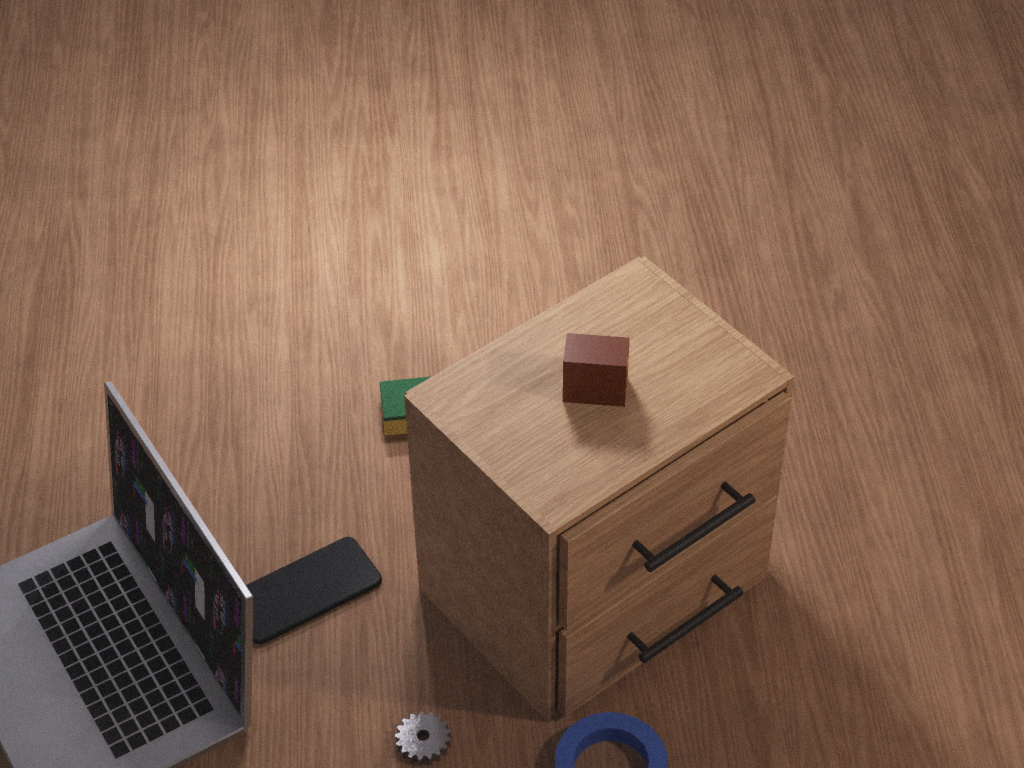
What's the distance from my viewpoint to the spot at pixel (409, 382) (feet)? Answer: 7.5
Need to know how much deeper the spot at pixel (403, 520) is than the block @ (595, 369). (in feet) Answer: 1.1
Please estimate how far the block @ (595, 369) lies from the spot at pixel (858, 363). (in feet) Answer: 2.0
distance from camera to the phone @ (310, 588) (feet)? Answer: 7.0
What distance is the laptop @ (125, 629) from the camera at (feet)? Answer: 6.8
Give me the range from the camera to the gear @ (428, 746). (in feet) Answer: 6.5
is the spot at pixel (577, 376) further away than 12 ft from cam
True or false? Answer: false
